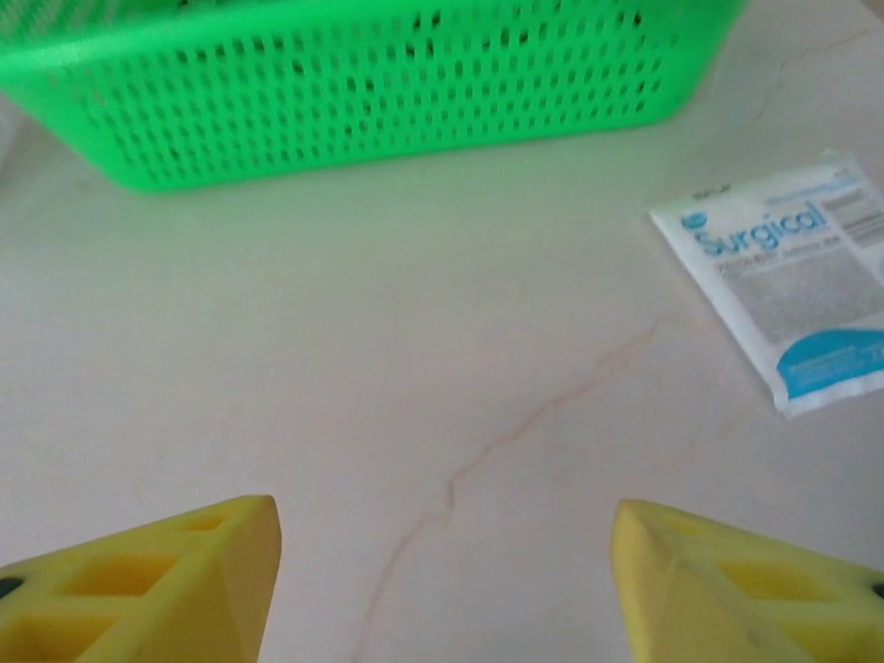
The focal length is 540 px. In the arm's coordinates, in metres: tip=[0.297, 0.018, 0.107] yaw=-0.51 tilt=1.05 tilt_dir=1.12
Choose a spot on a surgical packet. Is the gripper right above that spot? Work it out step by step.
Surgical packet: pixel (794, 275)
Spot straight below the gripper: (473, 594)
Error right in the picture ≈ 0.128 m
Error up in the picture ≈ 0.111 m
Picture right, in the arm's axes = (cos(yaw), sin(yaw)) = (cos(-0.51), sin(-0.51)) = (0.873, -0.488)
Picture up, in the arm's axes = (-sin(yaw), cos(yaw)) = (0.488, 0.873)
Move = error right · picture right + error up · picture up = 0.128 · (0.873, -0.488) + 0.111 · (0.488, 0.873) = (0.166, 0.034) m
Goal = tip + move = (0.297, 0.018) + (0.166, 0.034) = (0.463, 0.052) m
Distance to move = √(0.166² + 0.034²) = 0.169 m
Lined up (within 0.02 m)? 0.169 ≥ 0.02, so no
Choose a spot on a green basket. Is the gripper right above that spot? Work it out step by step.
Green basket: pixel (373, 83)
Spot straight below the gripper: (473, 594)
Error right in the picture ≈ -0.033 m
Error up in the picture ≈ 0.184 m
Picture right, in the arm's axes = (cos(yaw), sin(yaw)) = (cos(-0.51), sin(-0.51)) = (0.873, -0.488)
Picture up, in the arm's axes = (-sin(yaw), cos(yaw)) = (0.488, 0.873)
Move = error right · picture right + error up · picture up = -0.033 · (0.873, -0.488) + 0.184 · (0.488, 0.873) = (0.061, 0.177) m
Goal = tip + move = (0.297, 0.018) + (0.061, 0.177) = (0.358, 0.195) m
Distance to move = √(0.061² + 0.177²) = 0.187 m
Lined up (within 0.02 m)? 0.187 ≥ 0.02, so no
